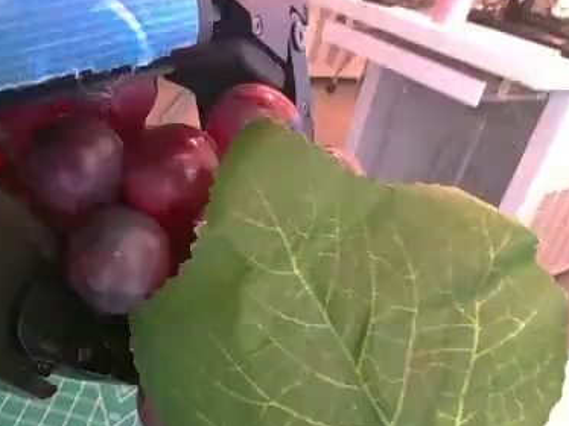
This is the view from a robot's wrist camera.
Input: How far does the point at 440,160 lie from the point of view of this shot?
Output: about 1.67 m
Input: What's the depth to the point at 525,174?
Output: about 1.52 m
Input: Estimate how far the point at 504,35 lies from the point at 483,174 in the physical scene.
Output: about 0.35 m
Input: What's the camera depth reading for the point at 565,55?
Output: about 1.42 m
